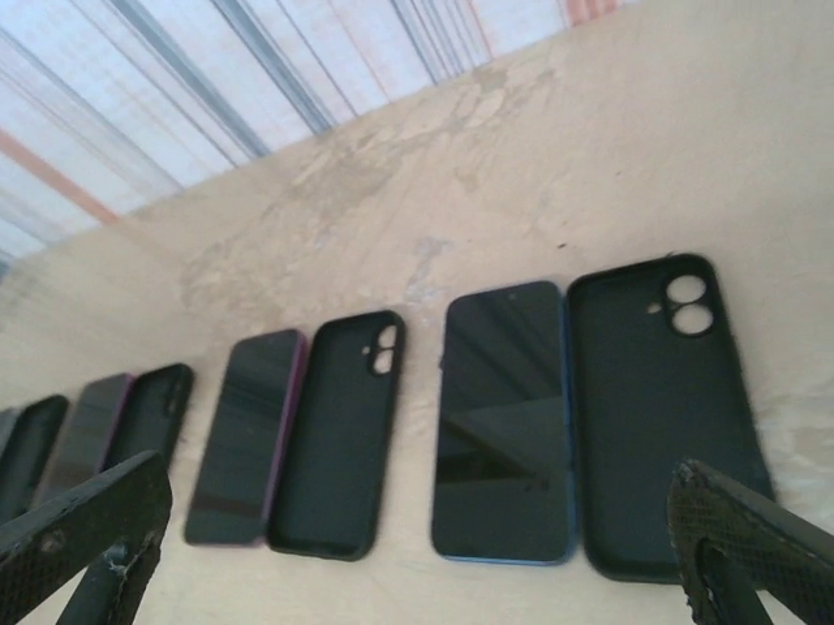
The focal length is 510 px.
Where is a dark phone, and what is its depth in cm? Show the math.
Position in the image: (502, 472)
Edges: (502, 289), (502, 561)
Size in the image = 561 − 289 = 272 px
Actual size ≈ 14.5 cm
Depth = focal length × actual size ÷ size in the image = 510 × 14.5 ÷ 272 = 27.2 cm
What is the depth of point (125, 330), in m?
0.51
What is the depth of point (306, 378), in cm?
34.8
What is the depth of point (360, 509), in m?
0.28
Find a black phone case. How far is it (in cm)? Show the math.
Position in the image: (658, 397)
Edges: (576, 441), (746, 401)
Size in the image = √((746 − 576)² + (441 − 401)²) = 175 px
Actual size ≈ 7.4 cm
Depth = focal length × actual size ÷ size in the image = 510 × 7.4 ÷ 175 = 21.6 cm
